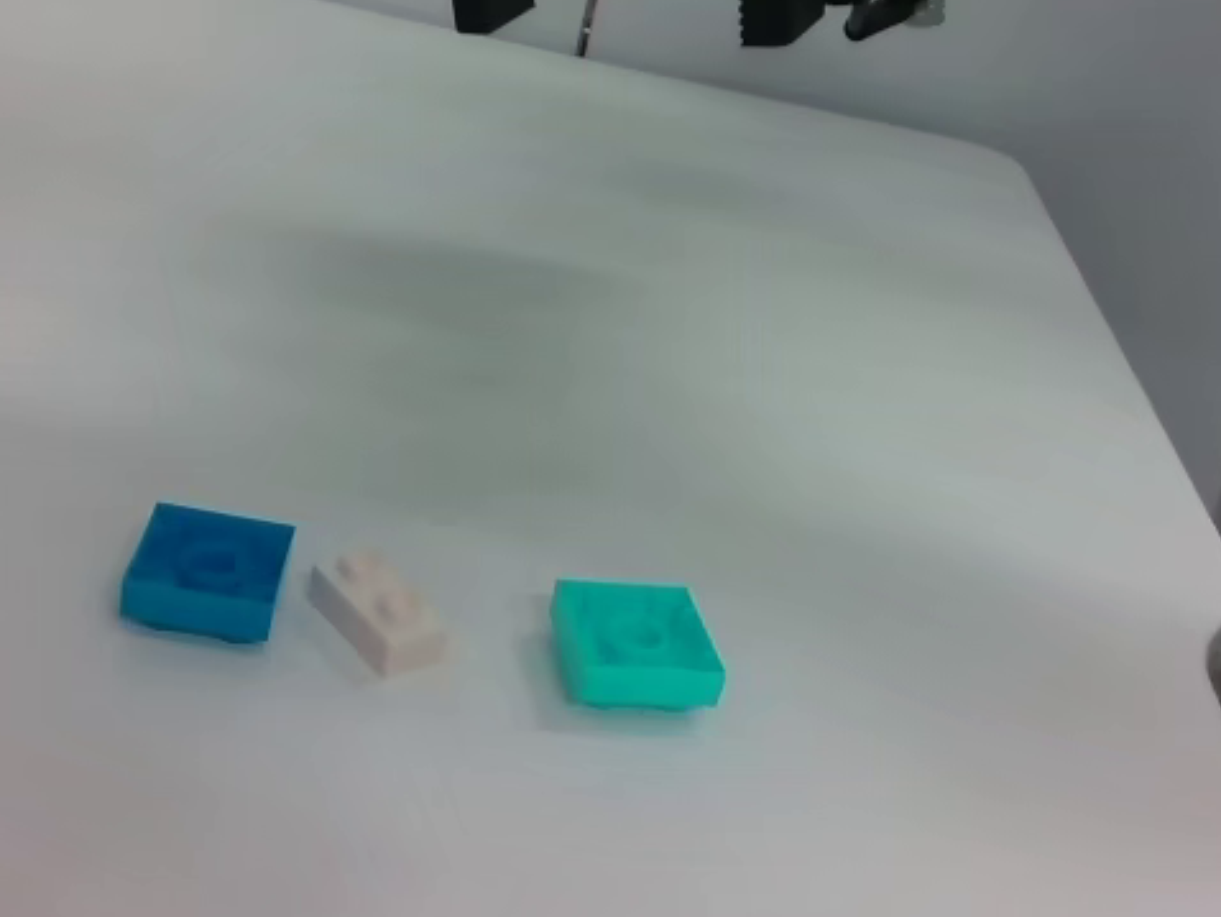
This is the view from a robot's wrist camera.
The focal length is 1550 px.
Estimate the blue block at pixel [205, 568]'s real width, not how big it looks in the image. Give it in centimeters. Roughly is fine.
3 centimeters

